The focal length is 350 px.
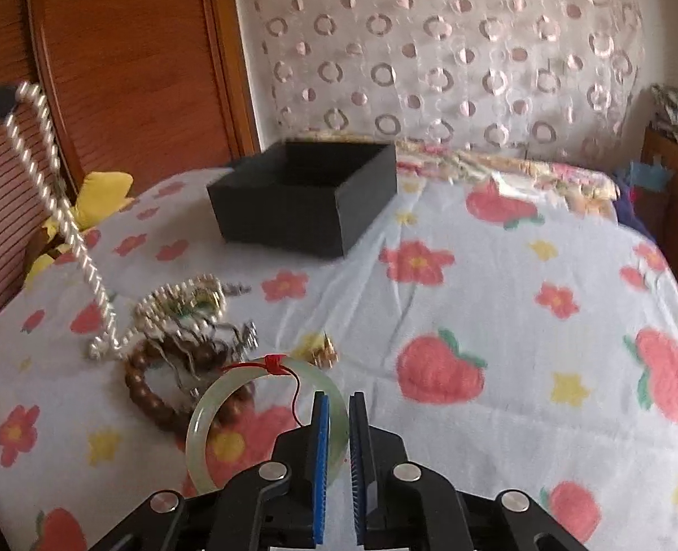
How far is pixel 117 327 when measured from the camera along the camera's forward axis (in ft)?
0.750

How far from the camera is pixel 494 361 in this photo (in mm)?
176

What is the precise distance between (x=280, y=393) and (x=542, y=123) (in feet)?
6.839

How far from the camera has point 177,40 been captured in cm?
90.4

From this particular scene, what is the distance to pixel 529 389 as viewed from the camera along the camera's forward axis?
15.8 cm

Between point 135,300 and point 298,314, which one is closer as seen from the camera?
point 298,314

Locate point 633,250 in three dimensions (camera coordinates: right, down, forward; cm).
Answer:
(29.2, -3.6, 25.3)

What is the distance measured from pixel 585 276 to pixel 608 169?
203.2 cm

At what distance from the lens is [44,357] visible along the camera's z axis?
0.209 m

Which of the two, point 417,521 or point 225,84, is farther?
point 225,84

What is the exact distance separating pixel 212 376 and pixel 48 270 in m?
0.341

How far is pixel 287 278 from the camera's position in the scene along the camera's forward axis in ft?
0.832

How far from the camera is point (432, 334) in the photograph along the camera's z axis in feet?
0.648

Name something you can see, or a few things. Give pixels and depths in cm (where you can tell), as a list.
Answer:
- wooden wardrobe (115, 50)
- brown bead bracelet (154, 389)
- pale green jade bangle (205, 417)
- floral bedsheet (510, 304): 21.1 cm
- necklace (58, 202)

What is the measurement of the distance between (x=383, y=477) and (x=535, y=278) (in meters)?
0.213

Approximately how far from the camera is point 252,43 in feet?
6.153

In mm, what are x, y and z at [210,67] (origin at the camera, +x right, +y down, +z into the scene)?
(-479, -809, 1091)

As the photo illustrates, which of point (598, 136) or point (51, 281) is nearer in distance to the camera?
point (51, 281)
